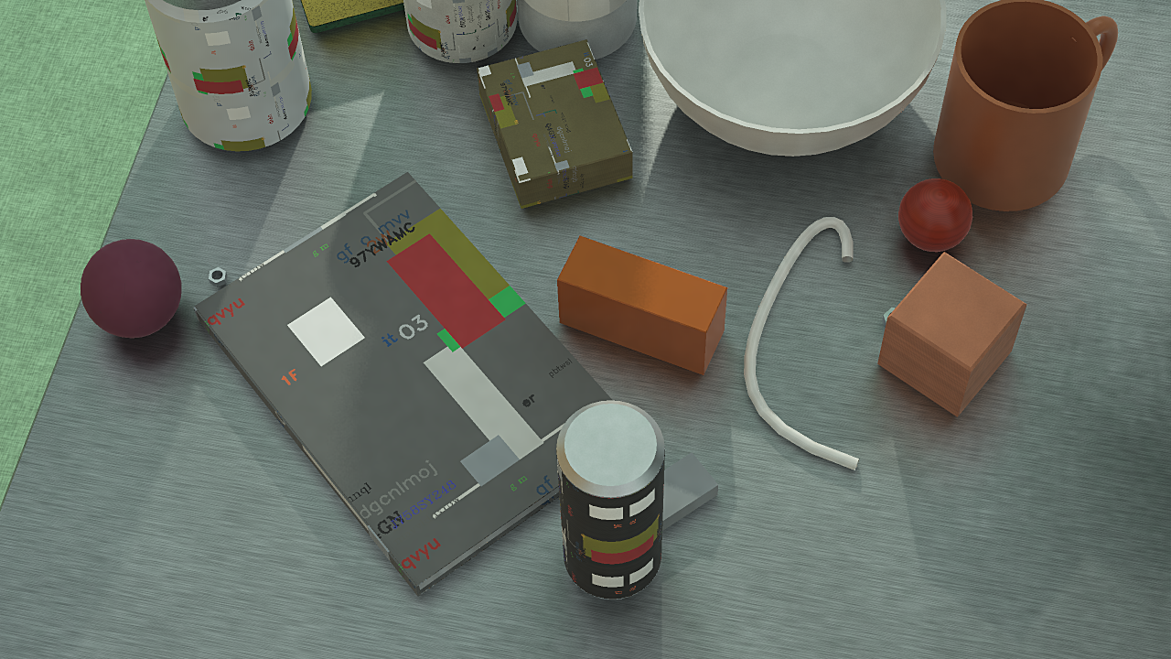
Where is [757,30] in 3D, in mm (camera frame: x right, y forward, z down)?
(109, 1275, -188)

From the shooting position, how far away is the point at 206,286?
119.2cm

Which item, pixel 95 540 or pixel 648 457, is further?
pixel 95 540

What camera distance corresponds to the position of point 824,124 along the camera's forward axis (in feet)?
4.057

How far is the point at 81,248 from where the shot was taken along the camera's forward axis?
215.7 cm

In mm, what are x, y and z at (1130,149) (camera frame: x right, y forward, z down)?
(331, 1229, -109)

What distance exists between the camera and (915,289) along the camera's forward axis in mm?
1118

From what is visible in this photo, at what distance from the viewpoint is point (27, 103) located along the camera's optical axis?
7.402 ft

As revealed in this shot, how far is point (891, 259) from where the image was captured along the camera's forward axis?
1193 millimetres

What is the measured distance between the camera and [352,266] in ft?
3.875

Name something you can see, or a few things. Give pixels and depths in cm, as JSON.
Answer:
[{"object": "ball", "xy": [935, 215], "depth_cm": 116.1}, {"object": "nut", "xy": [216, 273], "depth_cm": 119.4}]

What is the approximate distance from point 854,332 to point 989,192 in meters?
0.121

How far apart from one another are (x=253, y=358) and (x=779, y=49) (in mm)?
383

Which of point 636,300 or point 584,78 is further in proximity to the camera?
point 584,78

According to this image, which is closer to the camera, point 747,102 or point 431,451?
point 431,451

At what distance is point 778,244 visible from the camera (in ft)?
3.935

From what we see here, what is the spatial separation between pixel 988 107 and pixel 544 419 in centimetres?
30.4

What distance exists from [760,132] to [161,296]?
0.352m
